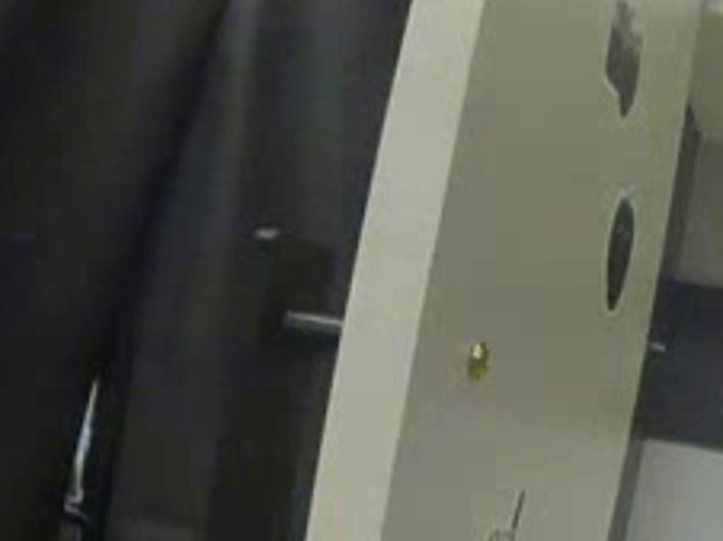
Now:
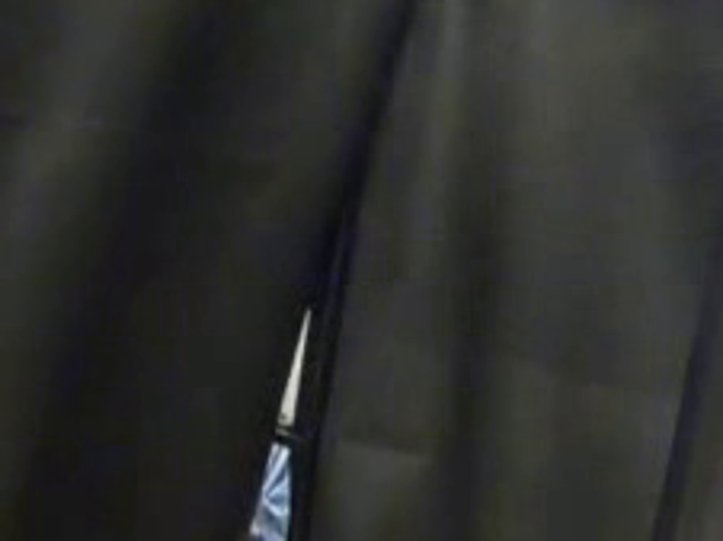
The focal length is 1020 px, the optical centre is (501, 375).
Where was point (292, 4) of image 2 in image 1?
[75, 90]
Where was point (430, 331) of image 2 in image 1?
[208, 410]
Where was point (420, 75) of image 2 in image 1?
[205, 157]
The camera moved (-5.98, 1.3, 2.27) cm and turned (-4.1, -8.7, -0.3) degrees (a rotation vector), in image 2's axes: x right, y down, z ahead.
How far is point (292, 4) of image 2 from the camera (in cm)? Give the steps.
Match in image 1: (75, 90)
Lens distortion: too large to triangulate
Estimated depth ≈ 71.8 cm
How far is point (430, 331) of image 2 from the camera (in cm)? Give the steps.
Match in image 1: (208, 410)
Lens distortion: too large to triangulate
Estimated depth ≈ 86.5 cm
